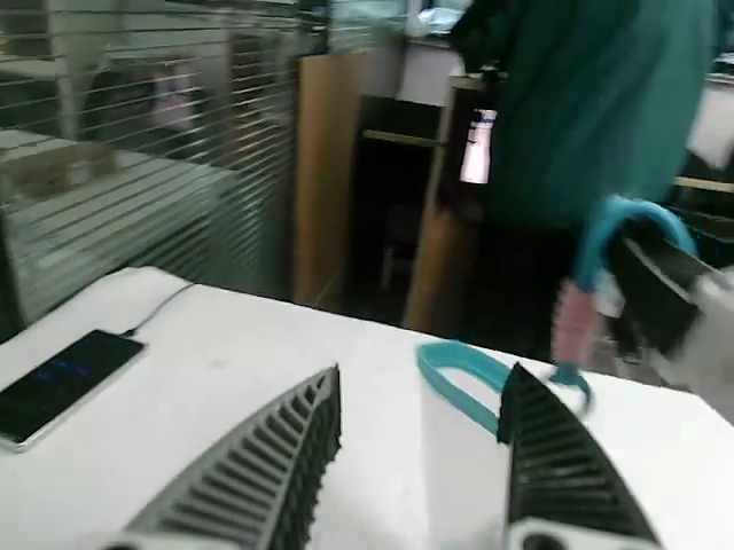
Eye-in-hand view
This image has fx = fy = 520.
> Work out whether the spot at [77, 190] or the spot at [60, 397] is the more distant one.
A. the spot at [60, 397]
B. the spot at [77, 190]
B.
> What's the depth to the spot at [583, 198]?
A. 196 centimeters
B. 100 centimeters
B.
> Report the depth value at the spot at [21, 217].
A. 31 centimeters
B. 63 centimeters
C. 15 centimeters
B.
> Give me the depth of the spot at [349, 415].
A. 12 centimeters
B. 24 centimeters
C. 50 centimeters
C.
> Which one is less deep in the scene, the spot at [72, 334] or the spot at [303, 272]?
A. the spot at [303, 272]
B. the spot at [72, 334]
B.
